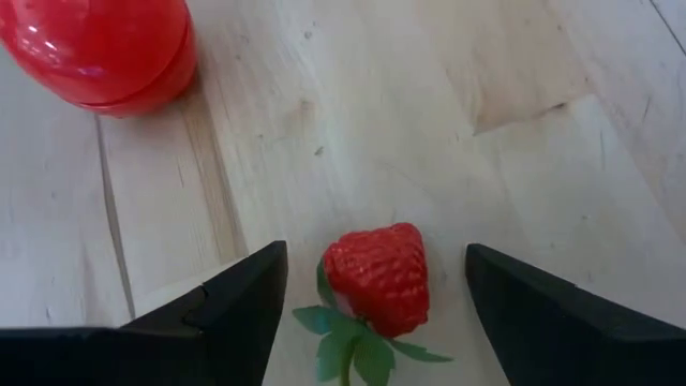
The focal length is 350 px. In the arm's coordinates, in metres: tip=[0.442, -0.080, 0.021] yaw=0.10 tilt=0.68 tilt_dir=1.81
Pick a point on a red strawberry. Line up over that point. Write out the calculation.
Red strawberry: pixel (375, 280)
Spot straight below the gripper: (378, 256)
Offset right in the image ≈ 0.000 m
Offset up in the image ≈ -0.009 m
Image right, in the arm's axes = (cos(yaw), sin(yaw)) = (cos(0.10), sin(0.10)) = (0.995, 0.100)
Image up, in the arm's axes = (-sin(yaw), cos(yaw)) = (-0.100, 0.995)
Move = offset right · image right + offset up · image up = 0.000 · (0.995, 0.100) + (-0.009) · (-0.100, 0.995) = (0.001, -0.009) m
Target = tip + move = (0.442, -0.080) + (0.001, -0.009) = (0.443, -0.089) m
Distance to move = √(0.001² + (-0.009)²) = 0.009 m
Lined up before moving (within 0.02 m)? 0.009 < 0.02, so yes
